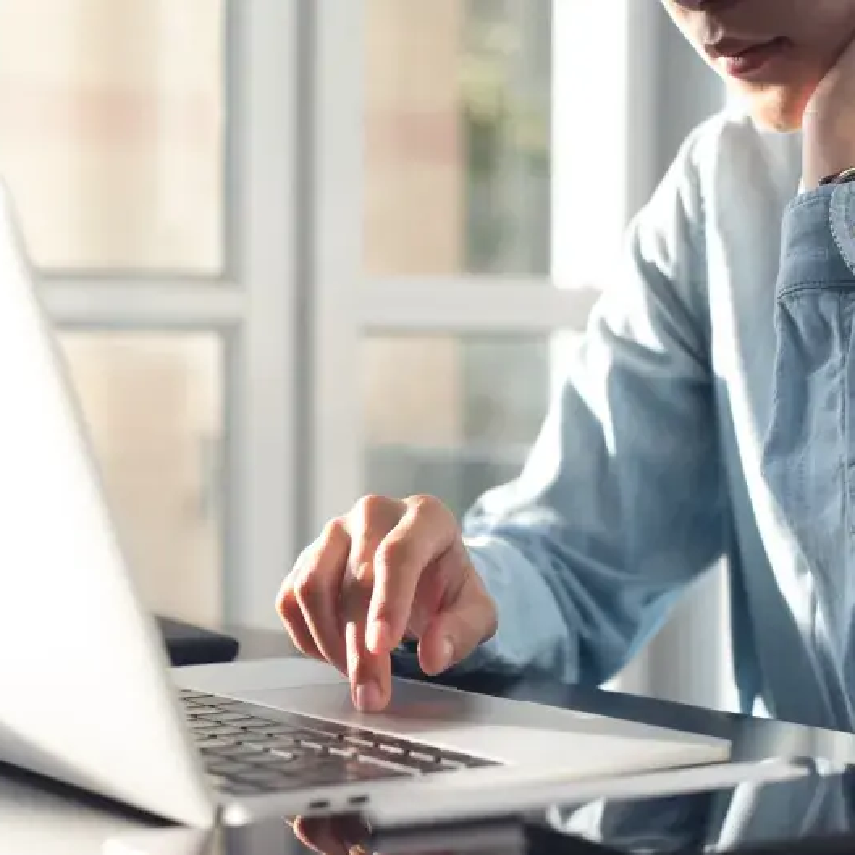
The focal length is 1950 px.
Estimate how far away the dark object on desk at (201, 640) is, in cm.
126.6
